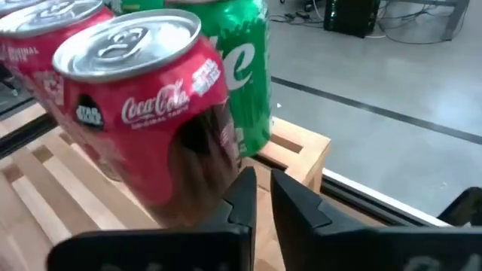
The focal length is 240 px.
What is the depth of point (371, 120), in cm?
163.6
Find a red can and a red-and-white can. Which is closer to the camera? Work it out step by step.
Red can: at (143, 72), depth ≈ 7.8 cm
Red-and-white can: at (38, 27), depth ≈ 11.4 cm
Comparison: 7.8 < 11.4
Closer: red can
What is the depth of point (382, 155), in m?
1.424
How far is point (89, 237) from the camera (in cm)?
3.4
